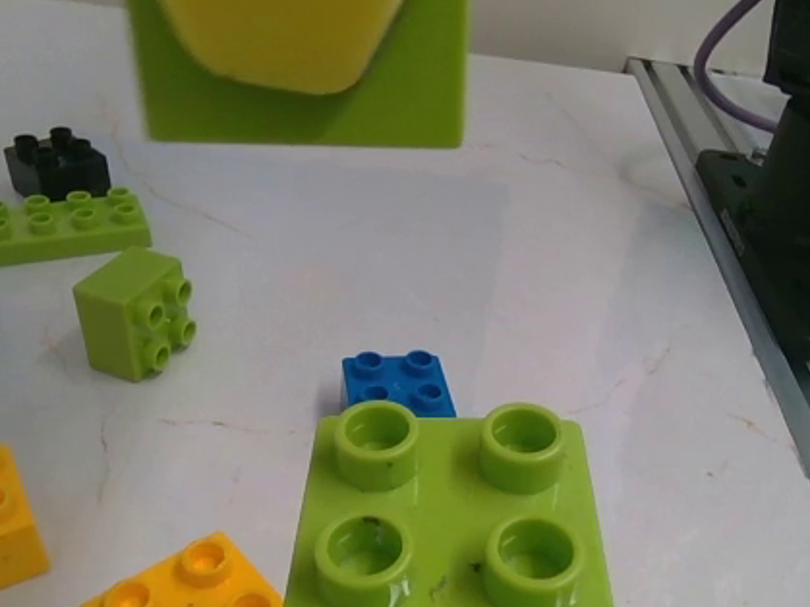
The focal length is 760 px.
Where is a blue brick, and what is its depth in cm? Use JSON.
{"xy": [408, 379], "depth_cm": 23.9}
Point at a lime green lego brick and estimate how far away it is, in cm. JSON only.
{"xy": [43, 229], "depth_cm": 29.9}
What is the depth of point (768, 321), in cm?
32.8
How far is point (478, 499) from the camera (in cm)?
8.4
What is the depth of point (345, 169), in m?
0.395
